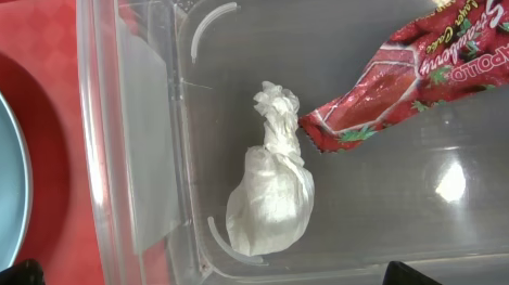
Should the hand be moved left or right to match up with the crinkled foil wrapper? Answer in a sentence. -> The crinkled foil wrapper is positioned to the gripper's right.
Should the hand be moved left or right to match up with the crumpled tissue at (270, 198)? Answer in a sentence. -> The crumpled tissue is positioned to the gripper's right.
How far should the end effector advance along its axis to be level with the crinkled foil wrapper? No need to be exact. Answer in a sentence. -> The axial distance from the jaws to the crinkled foil wrapper is 11 centimetres.
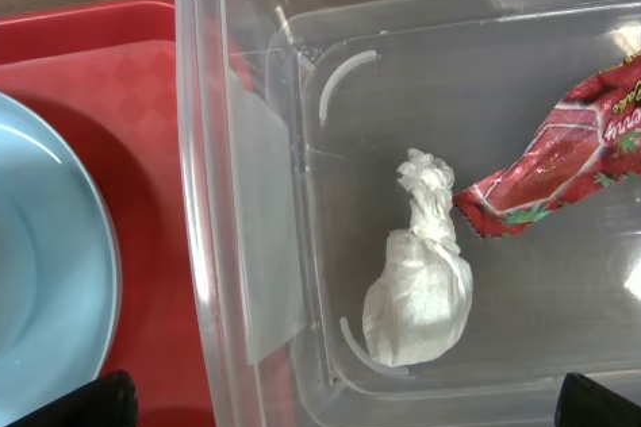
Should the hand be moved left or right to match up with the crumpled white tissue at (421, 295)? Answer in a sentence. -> The crumpled white tissue is positioned to the gripper's right.
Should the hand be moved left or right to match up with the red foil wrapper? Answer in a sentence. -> The red foil wrapper is positioned to the gripper's right.
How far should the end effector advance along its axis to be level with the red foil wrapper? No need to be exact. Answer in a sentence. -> The axial distance from the jaws to the red foil wrapper is 11 centimetres.
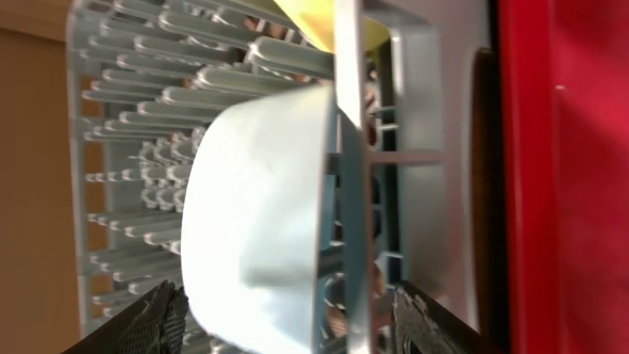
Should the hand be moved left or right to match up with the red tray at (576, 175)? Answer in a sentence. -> The red tray at (576, 175) is positioned to the gripper's right.
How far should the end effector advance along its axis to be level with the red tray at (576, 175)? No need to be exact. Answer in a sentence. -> The axial distance from the jaws to the red tray at (576, 175) is 6 centimetres.
